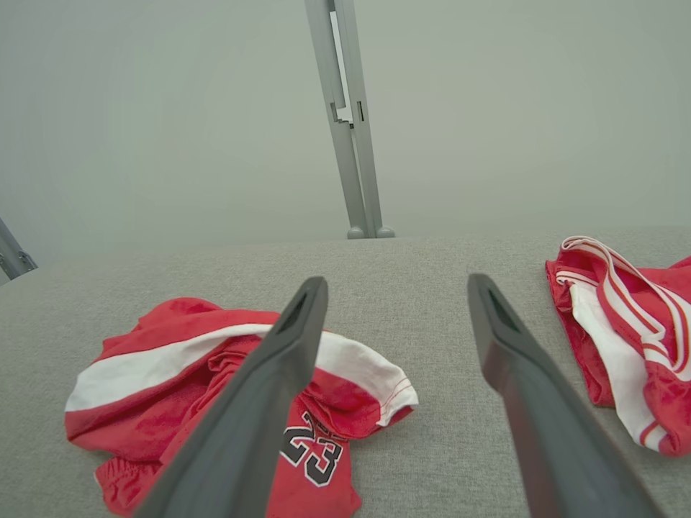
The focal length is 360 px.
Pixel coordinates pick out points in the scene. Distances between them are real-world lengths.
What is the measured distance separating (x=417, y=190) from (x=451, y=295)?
0.420 metres

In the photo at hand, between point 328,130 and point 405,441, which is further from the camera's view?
point 328,130

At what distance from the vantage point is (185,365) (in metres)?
0.244

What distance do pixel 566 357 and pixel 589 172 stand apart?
0.519 metres

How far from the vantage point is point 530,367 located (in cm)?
7.1

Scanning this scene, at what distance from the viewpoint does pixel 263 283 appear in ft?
1.374

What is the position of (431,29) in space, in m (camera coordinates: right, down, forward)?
(0.141, -0.377, 0.562)

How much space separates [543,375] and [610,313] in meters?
0.230

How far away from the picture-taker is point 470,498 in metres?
0.193

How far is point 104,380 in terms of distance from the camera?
265mm

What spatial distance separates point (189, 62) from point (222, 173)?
0.219m

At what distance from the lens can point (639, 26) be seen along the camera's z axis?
1.589 feet

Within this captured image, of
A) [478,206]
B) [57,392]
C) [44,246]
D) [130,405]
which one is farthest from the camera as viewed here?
[44,246]

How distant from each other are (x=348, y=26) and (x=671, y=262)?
0.584 m

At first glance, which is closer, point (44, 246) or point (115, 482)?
point (115, 482)

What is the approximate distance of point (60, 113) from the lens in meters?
0.817

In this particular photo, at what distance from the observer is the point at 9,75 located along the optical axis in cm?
79.5

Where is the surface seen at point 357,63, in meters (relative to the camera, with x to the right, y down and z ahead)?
(0.022, -0.345, 0.623)

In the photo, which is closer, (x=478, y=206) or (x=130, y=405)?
(x=130, y=405)

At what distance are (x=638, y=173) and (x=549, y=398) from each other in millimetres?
749

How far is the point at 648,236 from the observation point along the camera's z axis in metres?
0.386

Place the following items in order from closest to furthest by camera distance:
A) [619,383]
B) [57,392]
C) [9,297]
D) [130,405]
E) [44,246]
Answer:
[619,383] < [130,405] < [57,392] < [9,297] < [44,246]

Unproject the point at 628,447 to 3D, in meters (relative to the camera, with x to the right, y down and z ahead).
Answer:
(0.170, 0.115, 0.193)
